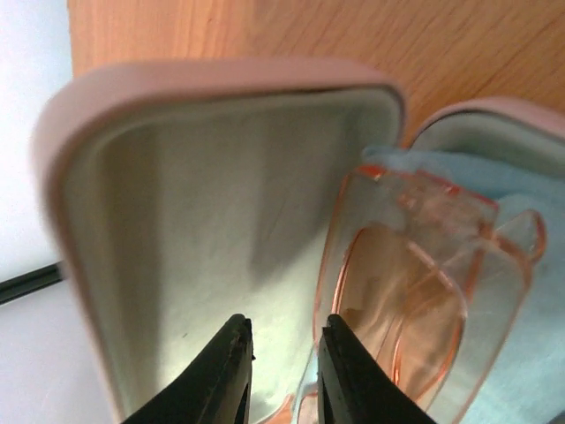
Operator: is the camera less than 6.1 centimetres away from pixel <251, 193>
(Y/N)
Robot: N
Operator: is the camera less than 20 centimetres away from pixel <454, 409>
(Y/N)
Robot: Y
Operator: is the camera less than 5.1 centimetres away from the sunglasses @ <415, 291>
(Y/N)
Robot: N
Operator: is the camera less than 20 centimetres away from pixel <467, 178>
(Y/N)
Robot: Y
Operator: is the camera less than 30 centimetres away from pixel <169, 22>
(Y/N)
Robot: Y
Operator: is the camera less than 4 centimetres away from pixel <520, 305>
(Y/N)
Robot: N
